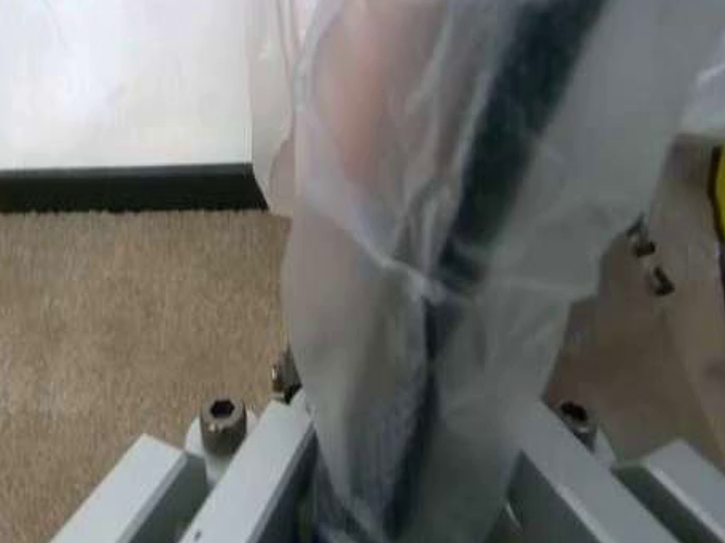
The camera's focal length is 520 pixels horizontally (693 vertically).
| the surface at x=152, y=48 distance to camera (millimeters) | 477 |
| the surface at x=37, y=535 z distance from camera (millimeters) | 403 |
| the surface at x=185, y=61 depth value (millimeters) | 485 |
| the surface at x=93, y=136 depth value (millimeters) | 540 |
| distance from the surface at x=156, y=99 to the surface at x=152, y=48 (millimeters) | 44 |
